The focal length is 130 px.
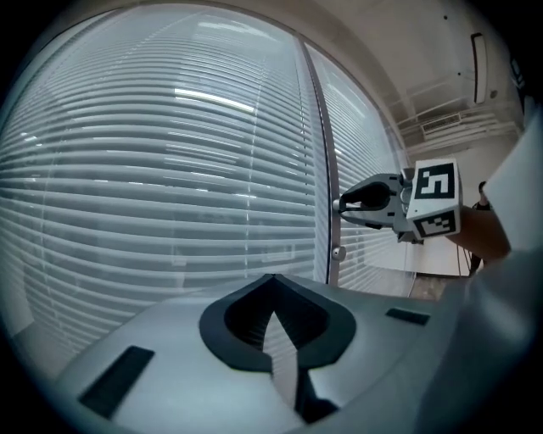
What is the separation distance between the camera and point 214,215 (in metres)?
0.136

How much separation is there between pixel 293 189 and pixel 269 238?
0.282ft

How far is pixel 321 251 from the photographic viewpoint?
21.9 centimetres

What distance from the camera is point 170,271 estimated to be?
0.353 ft

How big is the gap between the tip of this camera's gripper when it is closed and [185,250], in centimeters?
10.2

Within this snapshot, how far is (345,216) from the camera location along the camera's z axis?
0.699 ft

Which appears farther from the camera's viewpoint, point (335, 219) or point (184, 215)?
point (335, 219)

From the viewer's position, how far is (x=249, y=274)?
0.154m

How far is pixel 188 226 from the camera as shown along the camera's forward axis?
0.398 feet

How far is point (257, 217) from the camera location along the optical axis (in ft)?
0.537

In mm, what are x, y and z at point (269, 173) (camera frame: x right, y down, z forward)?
(-5, -61, 177)

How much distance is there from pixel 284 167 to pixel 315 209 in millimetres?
89

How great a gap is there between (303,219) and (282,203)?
4.6 centimetres

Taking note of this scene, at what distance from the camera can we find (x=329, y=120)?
274mm

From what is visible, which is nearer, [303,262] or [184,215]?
[184,215]

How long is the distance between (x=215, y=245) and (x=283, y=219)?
0.098 m

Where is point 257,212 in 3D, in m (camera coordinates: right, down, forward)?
(-0.020, -0.005, 0.164)

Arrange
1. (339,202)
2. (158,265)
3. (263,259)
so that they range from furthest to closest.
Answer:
(339,202), (263,259), (158,265)

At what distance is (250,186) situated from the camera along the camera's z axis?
0.529ft

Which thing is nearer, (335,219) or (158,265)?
(158,265)

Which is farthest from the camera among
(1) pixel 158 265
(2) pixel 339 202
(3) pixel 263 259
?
(2) pixel 339 202

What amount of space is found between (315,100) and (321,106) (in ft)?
0.082

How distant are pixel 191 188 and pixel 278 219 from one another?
11.7 centimetres

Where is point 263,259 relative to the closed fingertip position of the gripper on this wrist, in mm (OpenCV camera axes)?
(-21, 4, 53)

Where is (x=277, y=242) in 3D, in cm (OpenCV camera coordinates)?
(0.6, 3.7, 17.5)

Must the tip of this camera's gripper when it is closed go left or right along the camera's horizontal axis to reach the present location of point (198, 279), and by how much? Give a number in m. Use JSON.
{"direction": "left", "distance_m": 0.094}
